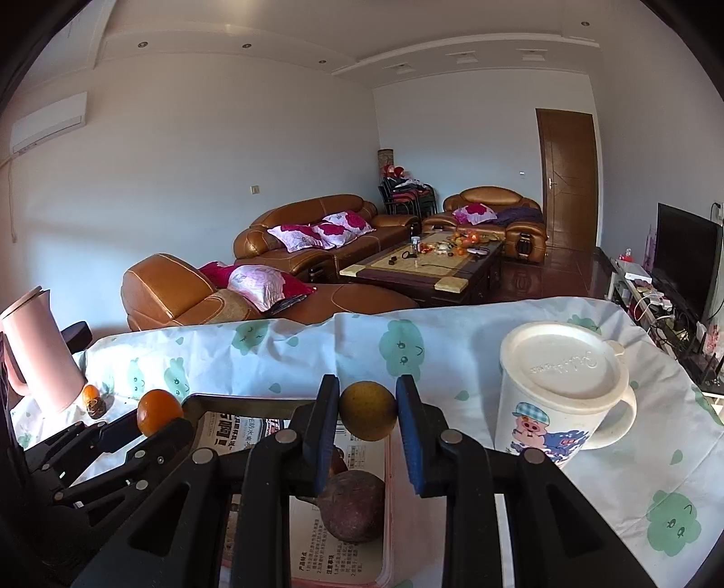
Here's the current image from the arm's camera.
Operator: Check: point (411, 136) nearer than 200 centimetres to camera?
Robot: No
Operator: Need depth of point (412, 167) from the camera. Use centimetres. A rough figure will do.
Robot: 398 centimetres
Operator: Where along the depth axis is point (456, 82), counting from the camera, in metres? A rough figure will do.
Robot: 2.95 metres
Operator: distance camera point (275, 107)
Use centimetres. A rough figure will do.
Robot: 244 centimetres
